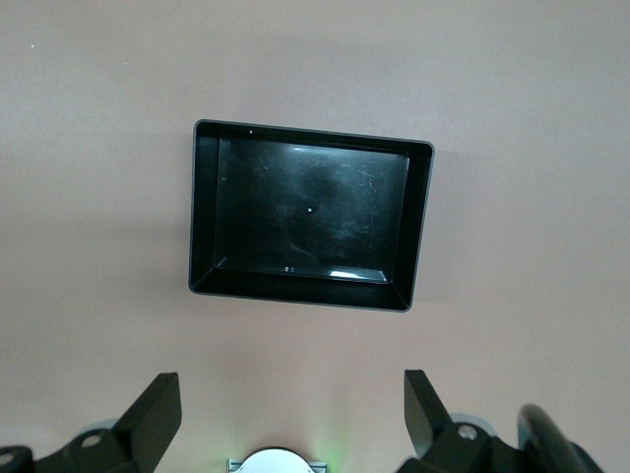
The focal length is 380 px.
1. Tell me how far into the scene the box at (306, 227) sits, measured from the camera.
[A] 13.1 centimeters
[B] 28.7 centimeters
[C] 62.7 centimeters
[C]
2. Between pixel (599, 39) and the box at (306, 227), what's the distance?
[A] 52.2 centimeters
[B] 92.6 centimeters
[C] 164.1 centimeters
[D] 290.9 centimeters
[A]
3. I'd like the distance from the camera to pixel (515, 166).
[A] 94.6 centimeters
[B] 233.8 centimeters
[C] 60.2 centimeters
[D] 148.7 centimeters
[C]
4. Relative to the camera, is pixel (169, 426) nearer than pixel (599, 39)?
[A] No
[B] Yes
[B]
5. How far off is pixel (73, 72) from whoever took this picture?
[A] 5.7 centimeters
[B] 58.3 centimeters
[C] 26.9 centimeters
[D] 12.4 centimeters
[B]
6. How far off is pixel (149, 130) from whoever took this picture?
[A] 40.4 centimeters
[B] 89.2 centimeters
[C] 60.0 centimeters
[D] 27.2 centimeters
[C]
7. how far between pixel (149, 130) and pixel (207, 178)
[A] 25.0 centimeters
[B] 13.3 centimeters
[B]
